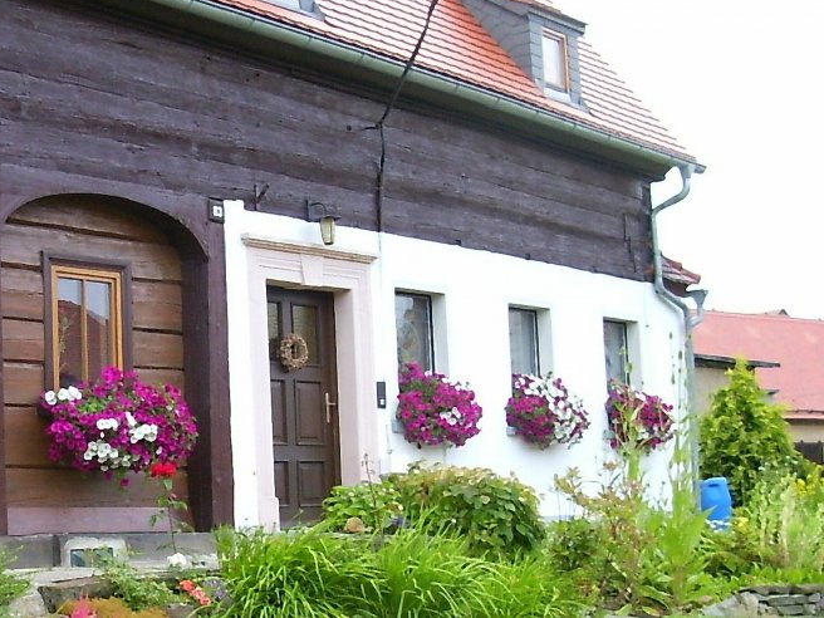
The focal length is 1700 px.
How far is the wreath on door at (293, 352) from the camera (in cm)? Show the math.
Endpoints: (292, 333), (291, 371)
Physical span ≈ 29.7 cm
Apparent span = √((292 - 291)² + (371 - 333)²) = 38 px
Depth = focal length × physical span / apparent span = 1700 × 29.7 / 38 = 1328.7 cm
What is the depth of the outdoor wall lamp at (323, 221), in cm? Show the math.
Endpoints: (306, 199), (335, 243)
Physical span ≈ 40.6 cm
Apparent span = √((335 - 306)² + (243 - 199)²) = 53 px
Depth = focal length × physical span / apparent span = 1700 × 40.6 / 53 = 1302.3 cm
